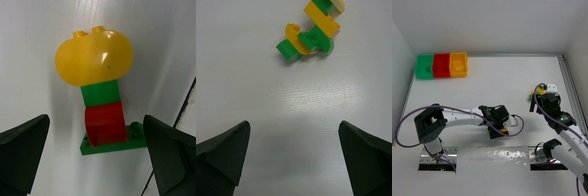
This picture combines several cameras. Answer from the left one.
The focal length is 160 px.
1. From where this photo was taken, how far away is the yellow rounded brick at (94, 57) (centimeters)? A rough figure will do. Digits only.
12
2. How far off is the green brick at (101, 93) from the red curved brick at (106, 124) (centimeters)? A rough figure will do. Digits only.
3
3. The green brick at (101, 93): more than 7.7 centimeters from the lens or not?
Yep
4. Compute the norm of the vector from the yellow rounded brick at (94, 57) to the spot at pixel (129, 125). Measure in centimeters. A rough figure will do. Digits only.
8
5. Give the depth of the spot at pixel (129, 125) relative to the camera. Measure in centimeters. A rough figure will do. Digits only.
16
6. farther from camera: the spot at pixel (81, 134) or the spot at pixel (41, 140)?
spot at pixel (81, 134)
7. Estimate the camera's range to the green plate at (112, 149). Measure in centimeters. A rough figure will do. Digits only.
14
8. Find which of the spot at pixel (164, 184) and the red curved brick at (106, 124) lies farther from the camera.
red curved brick at (106, 124)
